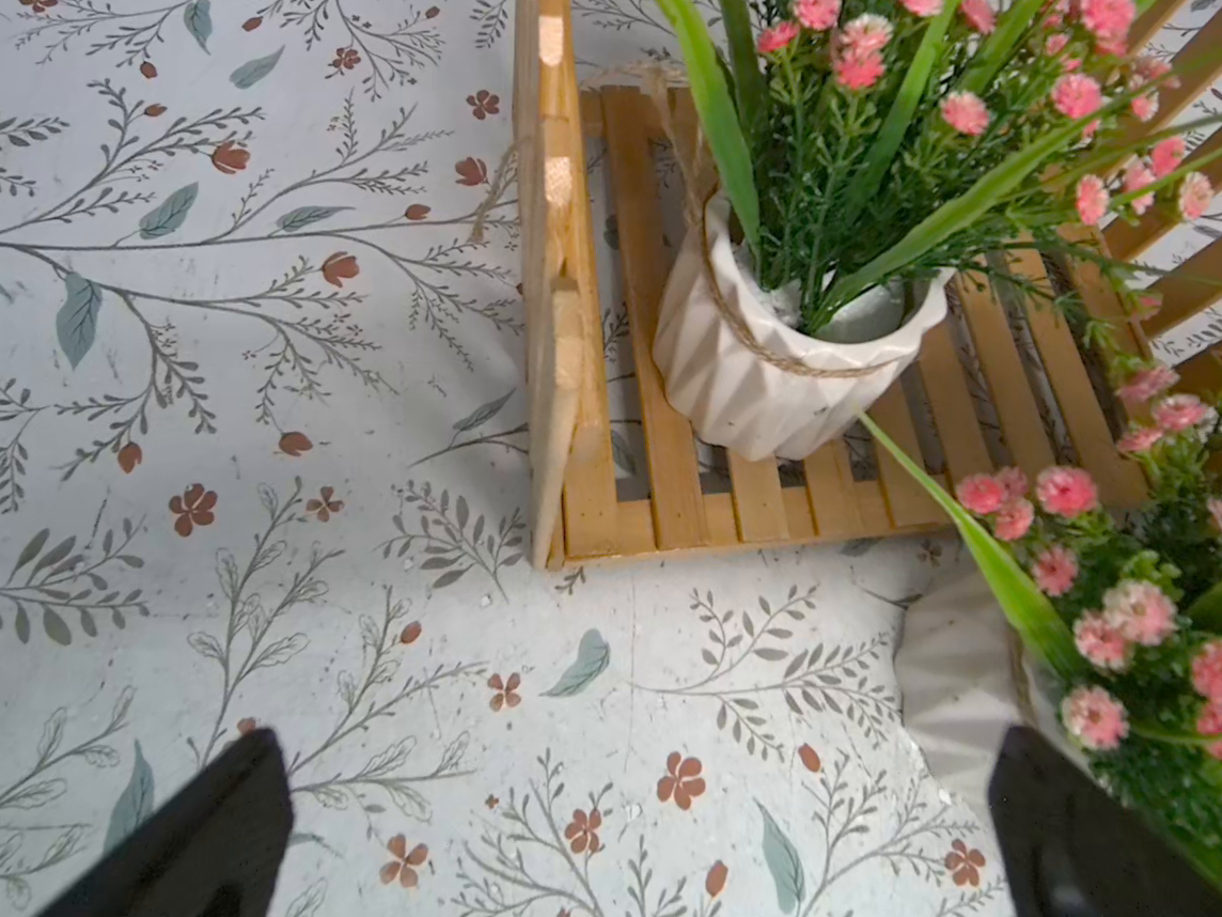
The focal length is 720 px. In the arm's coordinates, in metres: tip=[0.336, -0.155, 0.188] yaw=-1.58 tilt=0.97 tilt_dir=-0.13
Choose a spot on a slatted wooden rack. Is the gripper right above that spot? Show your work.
Slatted wooden rack: at (610, 492)
Spot straight below the gripper: (552, 763)
Offset right in the picture ~ 0.016 m
Offset up in the picture ~ 0.083 m
Picture right, in the arm's axes = (cos(yaw), sin(yaw)) = (cos(-1.58), sin(-1.58)) = (-0.009, -1.000)
Picture up, in the arm's axes = (-sin(yaw), cos(yaw)) = (1.000, -0.009)
Move = offset right * picture right + offset up * picture up = 0.016 * (-0.009, -1.000) + 0.083 * (1.000, -0.009) = (0.083, -0.017) m
New position = tip + move = (0.336, -0.155) + (0.083, -0.017) = (0.419, -0.172) m
Length of the move = sqrt(0.083**2 + (-0.017)**2) = 0.085 m
Lined up (within 0.02 m)? 0.085 >= 0.02, so no
